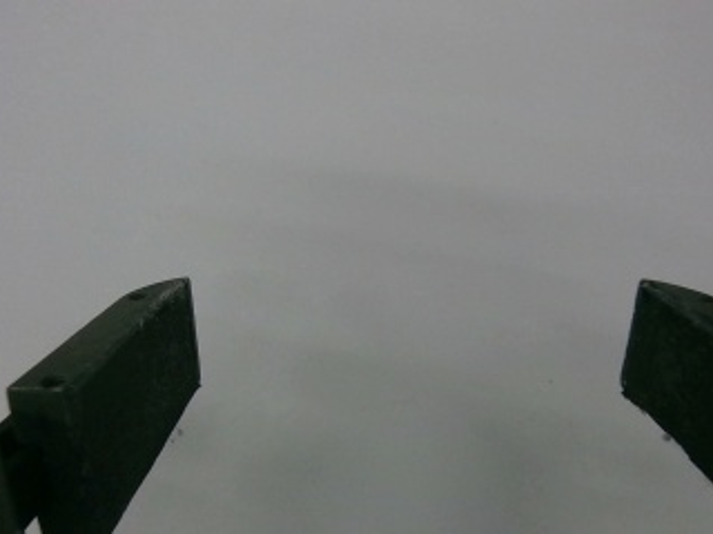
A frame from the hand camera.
Of point (x=484, y=417) and point (x=511, y=103), which has the smaller depth? Tell me briefly. Point (x=484, y=417), by the look of it.
Give me the direct distance from point (x=511, y=103) to point (x=549, y=67). Measure in cm. Tell me briefly. Approximately 3.3 centimeters.
Which is nearer to us in this shot, point (x=549, y=67) or point (x=624, y=259)? Tell me briefly. It's point (x=624, y=259).
In the actual world, point (x=330, y=508) is how far from point (x=624, y=259), in cm? Tell me briefly. 11.8 centimeters or so.
